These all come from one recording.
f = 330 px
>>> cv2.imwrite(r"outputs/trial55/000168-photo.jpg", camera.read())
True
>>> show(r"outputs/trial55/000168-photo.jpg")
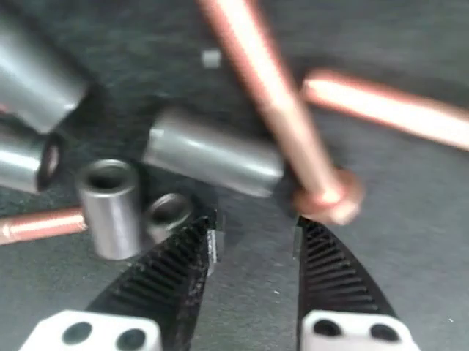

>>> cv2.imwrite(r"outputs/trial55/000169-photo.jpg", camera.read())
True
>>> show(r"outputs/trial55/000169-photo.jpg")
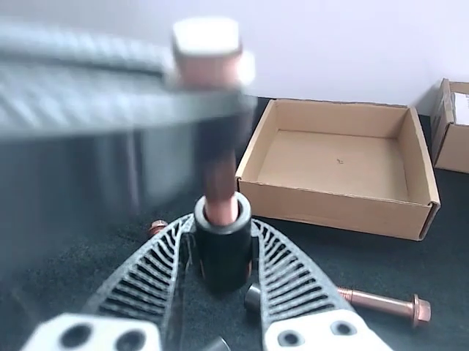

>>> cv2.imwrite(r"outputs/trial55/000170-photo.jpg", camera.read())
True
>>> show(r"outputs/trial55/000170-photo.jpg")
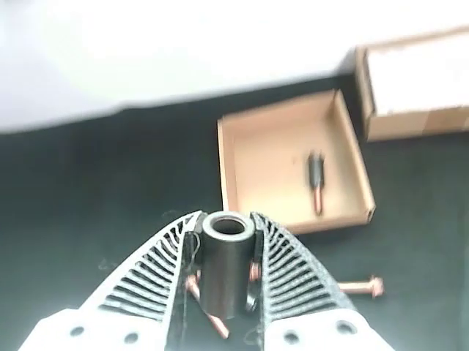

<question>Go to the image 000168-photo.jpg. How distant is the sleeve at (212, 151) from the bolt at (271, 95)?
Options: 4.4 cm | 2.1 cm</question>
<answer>2.1 cm</answer>
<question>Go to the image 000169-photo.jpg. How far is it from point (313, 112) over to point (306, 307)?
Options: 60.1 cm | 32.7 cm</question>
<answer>32.7 cm</answer>
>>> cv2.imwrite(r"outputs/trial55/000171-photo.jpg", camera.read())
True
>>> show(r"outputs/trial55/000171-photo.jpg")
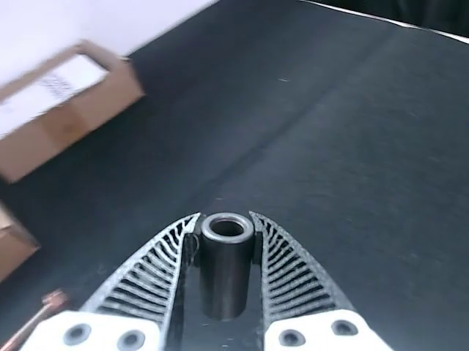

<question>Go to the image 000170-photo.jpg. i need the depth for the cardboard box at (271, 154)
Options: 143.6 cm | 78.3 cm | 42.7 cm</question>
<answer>42.7 cm</answer>
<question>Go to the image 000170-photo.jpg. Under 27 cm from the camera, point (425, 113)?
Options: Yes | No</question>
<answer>No</answer>
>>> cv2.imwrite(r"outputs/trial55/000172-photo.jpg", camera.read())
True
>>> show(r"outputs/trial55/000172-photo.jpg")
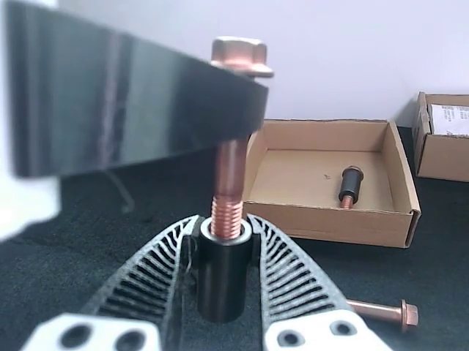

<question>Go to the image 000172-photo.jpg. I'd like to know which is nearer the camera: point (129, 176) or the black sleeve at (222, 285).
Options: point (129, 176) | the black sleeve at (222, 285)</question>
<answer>the black sleeve at (222, 285)</answer>
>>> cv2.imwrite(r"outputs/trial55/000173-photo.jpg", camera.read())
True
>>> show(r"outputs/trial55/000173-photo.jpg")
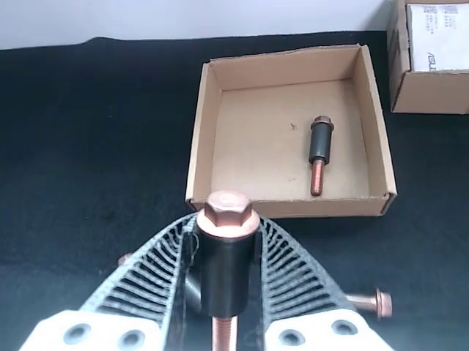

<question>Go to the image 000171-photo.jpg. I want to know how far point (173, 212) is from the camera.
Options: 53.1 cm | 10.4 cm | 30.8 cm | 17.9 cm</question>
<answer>30.8 cm</answer>
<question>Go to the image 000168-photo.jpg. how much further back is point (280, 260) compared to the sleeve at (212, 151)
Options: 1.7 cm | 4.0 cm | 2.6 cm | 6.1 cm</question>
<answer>6.1 cm</answer>
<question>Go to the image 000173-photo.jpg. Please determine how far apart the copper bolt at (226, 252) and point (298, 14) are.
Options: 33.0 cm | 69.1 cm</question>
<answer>33.0 cm</answer>
